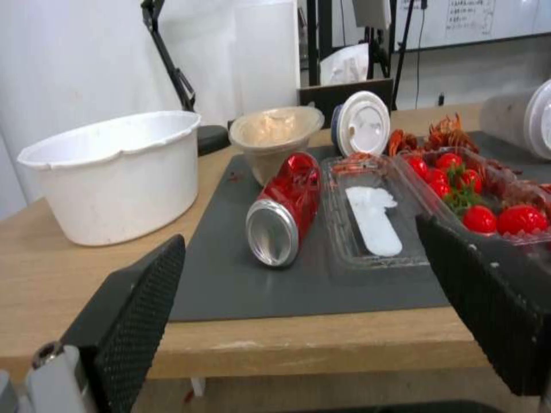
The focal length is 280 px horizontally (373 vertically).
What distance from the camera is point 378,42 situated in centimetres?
191.8

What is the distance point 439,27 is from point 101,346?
2.798 meters

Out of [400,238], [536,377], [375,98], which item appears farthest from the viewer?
[375,98]

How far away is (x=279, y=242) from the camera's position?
0.879ft

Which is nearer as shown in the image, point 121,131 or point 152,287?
point 152,287

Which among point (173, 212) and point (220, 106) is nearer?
point (173, 212)

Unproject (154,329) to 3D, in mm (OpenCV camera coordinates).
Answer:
(-39, 29, 92)

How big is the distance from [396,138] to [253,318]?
341 mm

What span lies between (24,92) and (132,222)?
0.765 metres

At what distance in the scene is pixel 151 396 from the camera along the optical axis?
1089mm

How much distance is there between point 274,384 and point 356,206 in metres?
0.889

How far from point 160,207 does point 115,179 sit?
2.43 inches

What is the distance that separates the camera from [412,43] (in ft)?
7.484

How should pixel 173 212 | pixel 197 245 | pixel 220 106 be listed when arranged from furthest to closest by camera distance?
pixel 220 106
pixel 173 212
pixel 197 245

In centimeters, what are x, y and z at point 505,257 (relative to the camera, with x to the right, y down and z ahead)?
(6.8, 1.0, 8.2)

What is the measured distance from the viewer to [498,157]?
1.444ft

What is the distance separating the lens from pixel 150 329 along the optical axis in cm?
8.9

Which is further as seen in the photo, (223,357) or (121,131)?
(121,131)

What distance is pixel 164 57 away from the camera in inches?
26.37

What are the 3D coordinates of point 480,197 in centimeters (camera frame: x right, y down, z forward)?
(23.7, -1.2, 32.0)

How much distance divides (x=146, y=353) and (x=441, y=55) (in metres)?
3.073

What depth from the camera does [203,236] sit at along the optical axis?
1.147ft

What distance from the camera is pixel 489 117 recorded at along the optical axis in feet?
1.641
